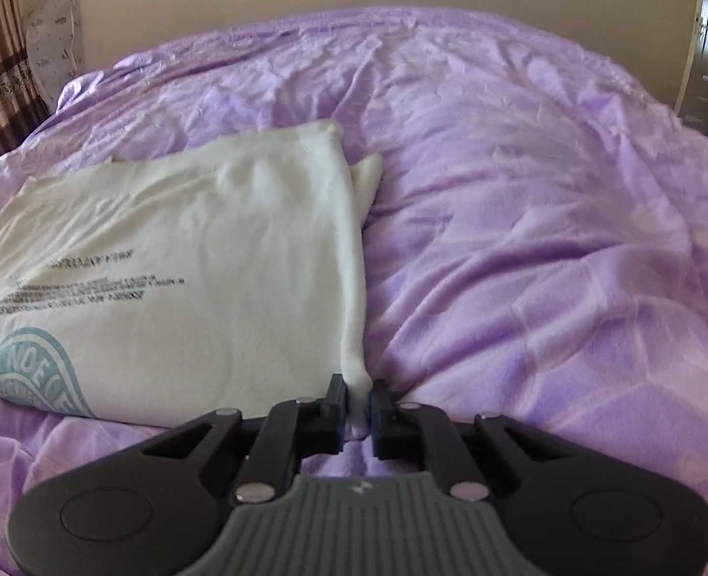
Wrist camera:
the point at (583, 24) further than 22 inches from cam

Yes.

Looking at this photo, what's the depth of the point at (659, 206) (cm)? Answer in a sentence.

Seen from the camera, the point at (659, 206) lies at a depth of 22.7 centimeters.

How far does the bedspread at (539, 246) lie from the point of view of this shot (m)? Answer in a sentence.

The camera sees the bedspread at (539, 246) at a depth of 0.164 meters.

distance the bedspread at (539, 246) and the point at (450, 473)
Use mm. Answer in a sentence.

Measured point to point, the bedspread at (539, 246) and the point at (450, 473) are 139 millimeters apart.

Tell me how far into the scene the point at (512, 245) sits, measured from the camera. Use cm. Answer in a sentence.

The point at (512, 245) sits 16.8 centimeters from the camera.

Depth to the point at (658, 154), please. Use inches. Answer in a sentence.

From the viewpoint of this photo, the point at (658, 154) is 10.5 inches away.

